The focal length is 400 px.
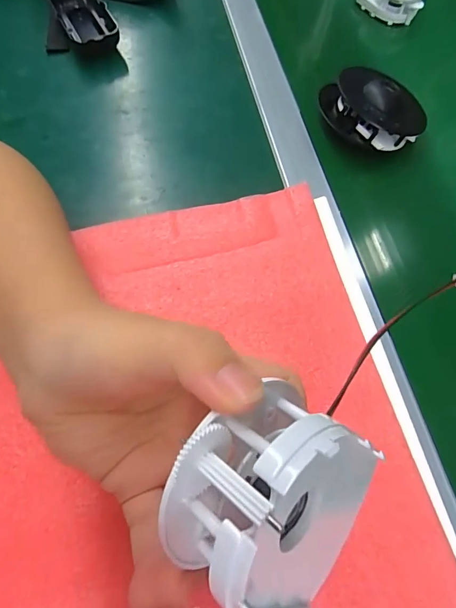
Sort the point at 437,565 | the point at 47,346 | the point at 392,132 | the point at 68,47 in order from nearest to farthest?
the point at 47,346, the point at 437,565, the point at 392,132, the point at 68,47

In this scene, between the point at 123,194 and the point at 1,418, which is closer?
the point at 1,418

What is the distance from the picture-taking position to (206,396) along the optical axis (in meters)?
0.122

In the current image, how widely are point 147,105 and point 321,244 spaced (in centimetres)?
24.1

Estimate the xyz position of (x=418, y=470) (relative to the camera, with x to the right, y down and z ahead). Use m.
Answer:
(0.116, 0.098, 0.250)

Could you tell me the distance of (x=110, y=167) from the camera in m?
0.362

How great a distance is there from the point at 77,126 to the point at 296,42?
0.876 metres

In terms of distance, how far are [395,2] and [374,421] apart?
0.485 meters

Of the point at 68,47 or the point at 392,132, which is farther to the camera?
the point at 68,47

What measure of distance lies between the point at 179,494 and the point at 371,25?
0.583m

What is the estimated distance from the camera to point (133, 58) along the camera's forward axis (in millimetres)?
427

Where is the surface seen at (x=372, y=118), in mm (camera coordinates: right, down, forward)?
(129, -167, 332)

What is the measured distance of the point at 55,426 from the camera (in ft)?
0.564

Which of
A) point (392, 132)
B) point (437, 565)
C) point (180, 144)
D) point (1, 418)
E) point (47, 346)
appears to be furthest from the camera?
point (180, 144)

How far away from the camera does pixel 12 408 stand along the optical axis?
27.0 centimetres

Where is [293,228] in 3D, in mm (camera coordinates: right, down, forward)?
(53, -62, 313)

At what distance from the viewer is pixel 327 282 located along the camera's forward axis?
0.960ft

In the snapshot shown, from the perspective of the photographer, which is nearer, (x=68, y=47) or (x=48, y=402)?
(x=48, y=402)

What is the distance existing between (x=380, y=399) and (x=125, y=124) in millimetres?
337

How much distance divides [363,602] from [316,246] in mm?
215

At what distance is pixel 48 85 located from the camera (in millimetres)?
404

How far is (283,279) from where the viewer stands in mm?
297

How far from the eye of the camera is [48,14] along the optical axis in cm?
42.3
